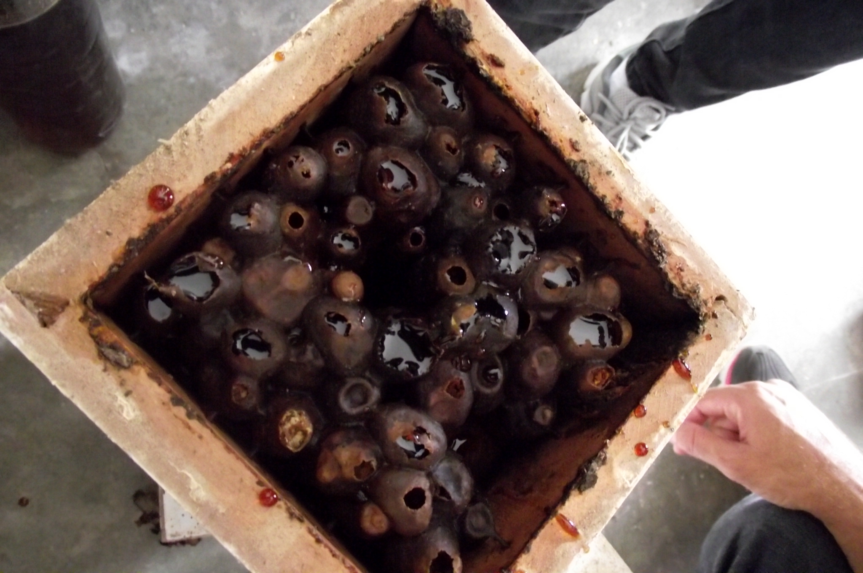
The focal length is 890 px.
How wide does the hand have to open to take the sneaker at [620, 105]?
Answer: 0.10 m
At what distance from the camera does the sneaker at [620, 105] appear?
Answer: 1.34 m
